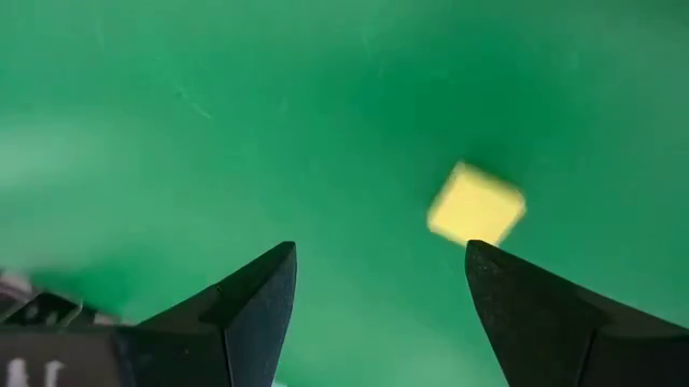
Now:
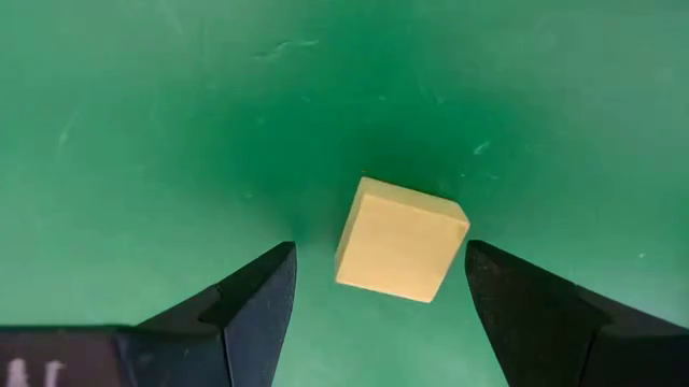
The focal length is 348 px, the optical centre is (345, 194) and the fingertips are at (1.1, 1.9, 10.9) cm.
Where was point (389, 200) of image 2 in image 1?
[472, 185]
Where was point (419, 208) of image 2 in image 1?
[491, 192]
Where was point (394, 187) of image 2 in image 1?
[479, 172]
